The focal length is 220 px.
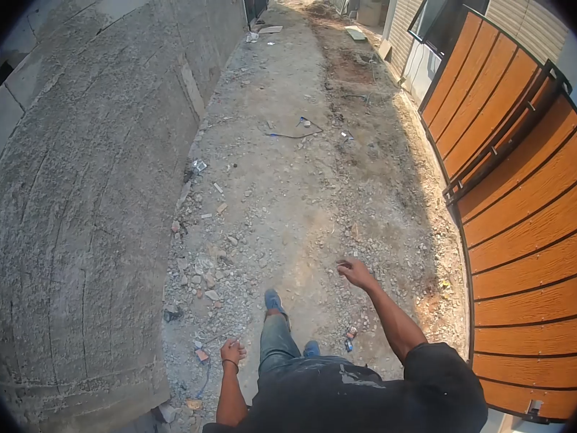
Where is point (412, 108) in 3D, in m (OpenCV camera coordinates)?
(1.526, -1.346, 2.187)

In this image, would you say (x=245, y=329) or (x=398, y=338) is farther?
(x=245, y=329)

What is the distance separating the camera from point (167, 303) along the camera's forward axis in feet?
4.266

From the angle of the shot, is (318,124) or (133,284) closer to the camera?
(133,284)

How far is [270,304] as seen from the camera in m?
1.292

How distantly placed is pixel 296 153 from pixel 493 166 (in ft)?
5.400

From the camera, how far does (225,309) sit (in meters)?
1.360

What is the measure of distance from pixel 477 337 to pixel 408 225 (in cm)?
118.5

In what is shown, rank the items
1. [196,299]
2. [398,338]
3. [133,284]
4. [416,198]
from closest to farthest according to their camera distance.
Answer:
[398,338] → [133,284] → [196,299] → [416,198]

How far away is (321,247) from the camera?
5.096ft

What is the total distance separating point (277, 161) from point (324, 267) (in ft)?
3.126

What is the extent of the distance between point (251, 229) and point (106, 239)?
1.015m

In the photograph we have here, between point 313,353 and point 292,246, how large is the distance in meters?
0.754

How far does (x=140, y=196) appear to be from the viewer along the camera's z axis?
1112mm

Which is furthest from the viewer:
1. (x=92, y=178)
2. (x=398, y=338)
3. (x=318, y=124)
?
(x=318, y=124)

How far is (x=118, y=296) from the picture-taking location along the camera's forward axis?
32.97 inches

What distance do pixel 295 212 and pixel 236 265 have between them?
58.1 cm

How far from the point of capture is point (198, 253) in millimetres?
1488

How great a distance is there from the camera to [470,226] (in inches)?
54.31

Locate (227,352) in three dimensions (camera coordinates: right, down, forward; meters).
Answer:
(-0.194, 0.420, 0.578)

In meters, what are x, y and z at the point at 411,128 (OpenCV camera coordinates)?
(1.397, -1.023, 2.108)

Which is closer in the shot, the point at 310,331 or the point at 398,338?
the point at 398,338

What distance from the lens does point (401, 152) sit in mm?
2065
